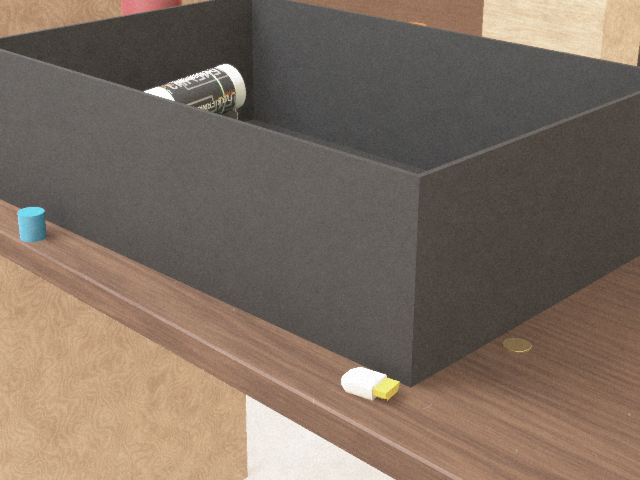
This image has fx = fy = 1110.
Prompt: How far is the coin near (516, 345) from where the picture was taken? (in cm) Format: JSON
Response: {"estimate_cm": 90.8}

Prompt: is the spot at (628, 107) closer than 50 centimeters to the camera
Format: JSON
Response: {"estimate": false}

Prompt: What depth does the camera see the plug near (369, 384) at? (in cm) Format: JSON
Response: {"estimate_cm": 82.8}

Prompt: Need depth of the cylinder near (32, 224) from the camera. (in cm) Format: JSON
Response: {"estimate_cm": 110.0}

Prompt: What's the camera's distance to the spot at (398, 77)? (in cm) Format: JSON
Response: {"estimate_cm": 129.2}

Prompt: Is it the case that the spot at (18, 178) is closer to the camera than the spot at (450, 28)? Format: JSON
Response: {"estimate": true}

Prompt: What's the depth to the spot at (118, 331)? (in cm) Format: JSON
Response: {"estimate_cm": 174.5}

